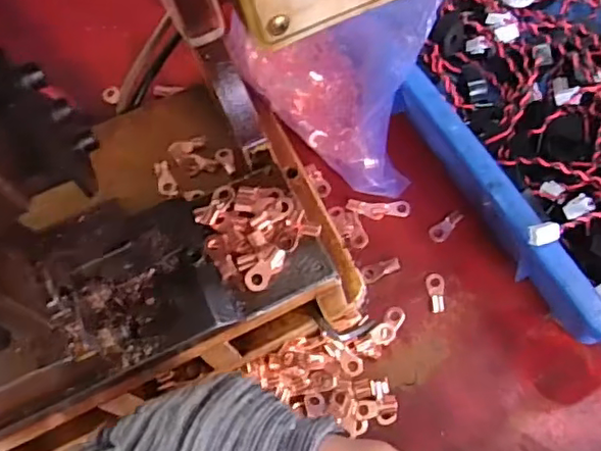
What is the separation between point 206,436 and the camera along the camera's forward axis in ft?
0.838

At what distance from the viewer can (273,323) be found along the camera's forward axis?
36.5cm

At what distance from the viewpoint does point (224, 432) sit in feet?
0.851

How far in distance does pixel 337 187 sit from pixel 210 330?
15.0 cm

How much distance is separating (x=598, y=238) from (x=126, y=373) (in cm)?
26.0

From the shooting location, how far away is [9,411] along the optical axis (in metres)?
0.305

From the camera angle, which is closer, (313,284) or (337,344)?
(313,284)

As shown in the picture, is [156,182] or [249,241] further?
[156,182]

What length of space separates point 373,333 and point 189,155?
0.176m

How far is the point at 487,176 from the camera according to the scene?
0.318 metres

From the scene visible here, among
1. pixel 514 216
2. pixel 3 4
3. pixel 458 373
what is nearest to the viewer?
pixel 514 216

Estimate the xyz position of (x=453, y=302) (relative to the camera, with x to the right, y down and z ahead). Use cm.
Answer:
(9.4, 4.8, 36.7)

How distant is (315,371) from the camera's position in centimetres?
36.2

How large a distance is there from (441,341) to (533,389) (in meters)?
0.059

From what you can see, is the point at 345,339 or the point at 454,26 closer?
the point at 345,339

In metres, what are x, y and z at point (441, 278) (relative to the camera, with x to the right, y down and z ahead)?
(0.088, 0.033, 0.374)

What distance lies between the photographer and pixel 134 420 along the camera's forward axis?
0.270 metres

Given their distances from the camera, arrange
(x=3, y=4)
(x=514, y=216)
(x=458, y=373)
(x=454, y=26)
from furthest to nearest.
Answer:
(x=3, y=4), (x=454, y=26), (x=458, y=373), (x=514, y=216)

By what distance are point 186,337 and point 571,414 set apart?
21.4 cm

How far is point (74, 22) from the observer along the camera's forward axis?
0.536 metres

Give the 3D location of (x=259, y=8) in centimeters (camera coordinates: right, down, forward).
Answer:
(-1.3, -7.2, 21.0)

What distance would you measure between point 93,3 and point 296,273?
33.9 cm

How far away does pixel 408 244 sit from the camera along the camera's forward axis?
0.392 metres
